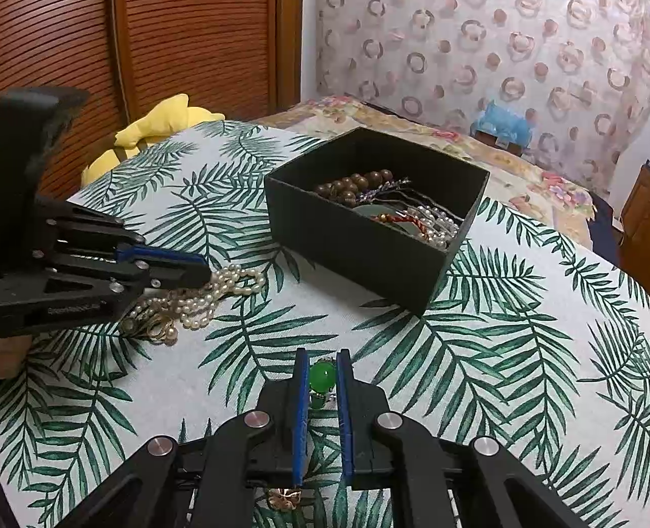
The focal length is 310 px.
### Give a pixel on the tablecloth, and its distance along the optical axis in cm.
(502,346), 17.5 cm

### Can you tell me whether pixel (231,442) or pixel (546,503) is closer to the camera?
pixel (546,503)

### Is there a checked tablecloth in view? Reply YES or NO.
NO

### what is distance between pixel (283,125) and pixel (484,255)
around 104.3 cm

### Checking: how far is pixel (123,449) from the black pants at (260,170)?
I can't see the black pants here.

